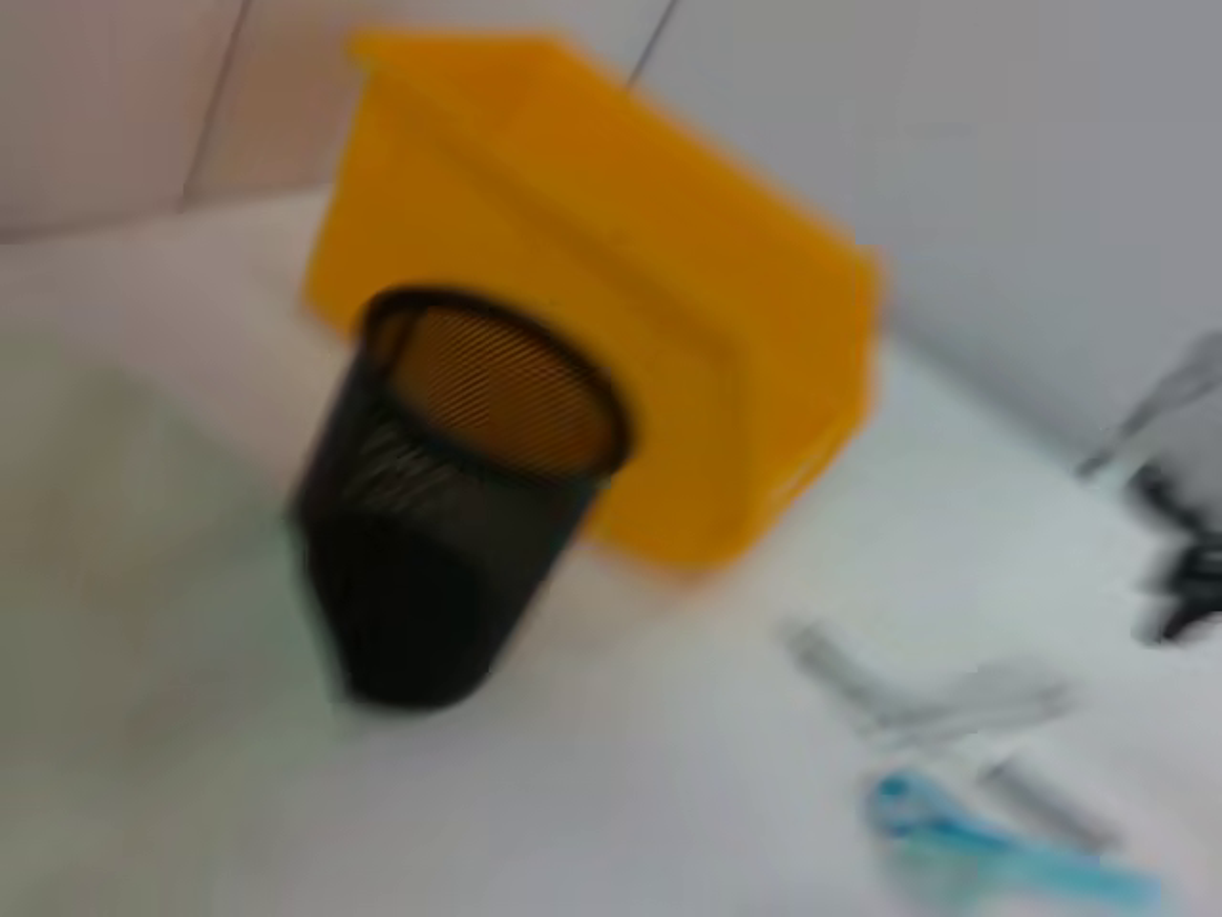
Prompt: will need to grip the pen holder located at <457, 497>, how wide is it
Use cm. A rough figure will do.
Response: 8 cm

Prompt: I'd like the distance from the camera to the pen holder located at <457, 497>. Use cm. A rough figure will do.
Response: 31 cm

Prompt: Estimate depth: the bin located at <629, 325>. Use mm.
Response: 404 mm

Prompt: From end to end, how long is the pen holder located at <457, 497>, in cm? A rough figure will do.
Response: 11 cm

